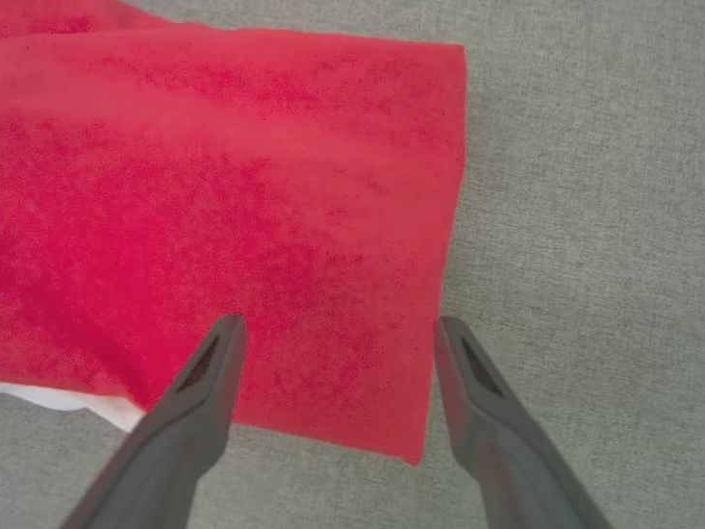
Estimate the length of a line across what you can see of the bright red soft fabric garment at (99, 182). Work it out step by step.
Real size ≈ 13.2 cm
Edges: (69, 389), (125, 4)
Size in pixels = √((125 − 69)² + (389 − 4)²) = 389 px
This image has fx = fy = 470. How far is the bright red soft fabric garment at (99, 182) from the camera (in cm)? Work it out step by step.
Depth = focal length × real size / size in pixels = 470 × 13.2 / 389 = 15.9 cm
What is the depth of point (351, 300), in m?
0.147
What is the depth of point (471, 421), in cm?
8.3
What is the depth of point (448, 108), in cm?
15.0
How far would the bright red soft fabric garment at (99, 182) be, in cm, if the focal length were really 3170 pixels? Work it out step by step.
Depth = focal length × real size / size in pixels = 3170 × 13.2 / 389 = 107.6 cm
